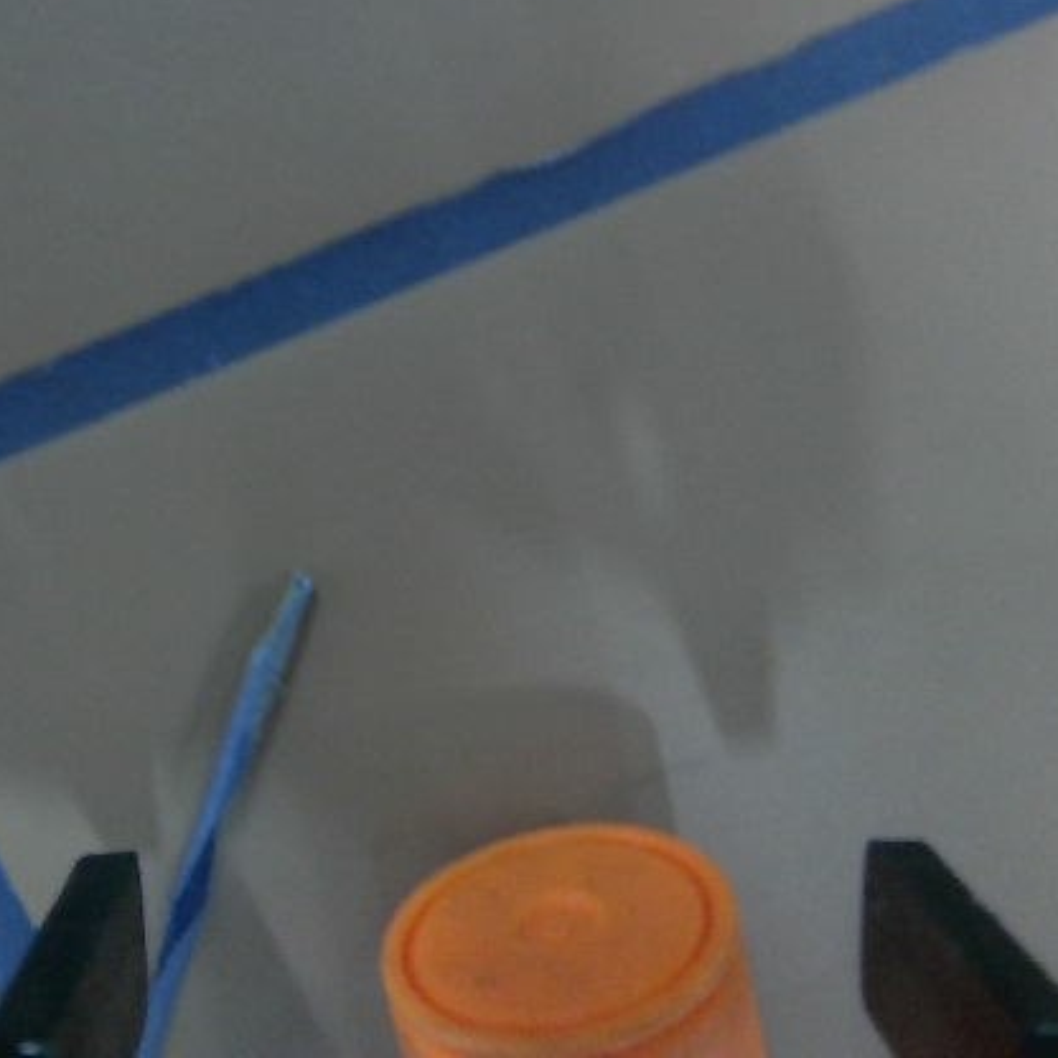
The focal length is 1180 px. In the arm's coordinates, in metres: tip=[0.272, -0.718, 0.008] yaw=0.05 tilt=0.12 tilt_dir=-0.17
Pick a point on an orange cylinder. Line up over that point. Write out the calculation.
Orange cylinder: at (578, 942)
Going straight down, the gripper lands at: (492, 875)
Error right in the image ~ 0.008 m
Error up in the image ~ -0.001 m
Image right, in the arm's axes = (cos(yaw), sin(yaw)) = (cos(0.05), sin(0.05)) = (0.999, 0.050)
Image up, in the arm's axes = (-sin(yaw), cos(yaw)) = (-0.050, 0.999)
Move = error right * image right + error up * image up = 0.008 * (0.999, 0.050) + (-0.001) * (-0.050, 0.999) = (0.008, -0.001) m
Goal = tip + move = (0.272, -0.718) + (0.008, -0.001) = (0.280, -0.719) m
Distance to move = sqrt(0.008**2 + (-0.001)**2) = 0.008 m
Lined up already (within 0.02 m)? 0.008 < 0.02, so yes
